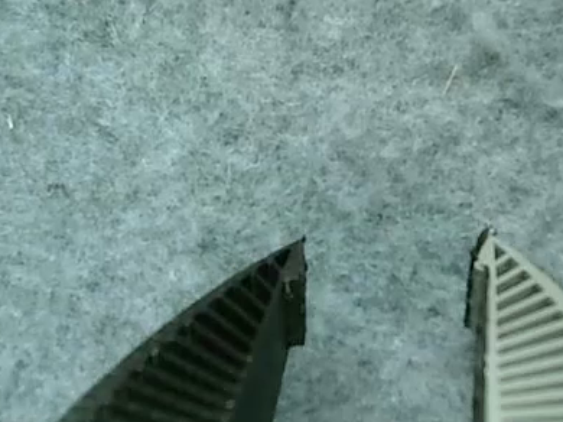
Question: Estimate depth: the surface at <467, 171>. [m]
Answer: 0.122 m

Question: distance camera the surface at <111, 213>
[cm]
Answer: 13.7 cm

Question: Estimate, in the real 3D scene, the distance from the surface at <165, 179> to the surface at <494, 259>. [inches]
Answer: 2.6 in

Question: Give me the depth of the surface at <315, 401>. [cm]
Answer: 13.1 cm

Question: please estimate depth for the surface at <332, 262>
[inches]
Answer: 5.1 in

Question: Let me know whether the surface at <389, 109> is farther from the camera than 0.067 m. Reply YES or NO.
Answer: YES

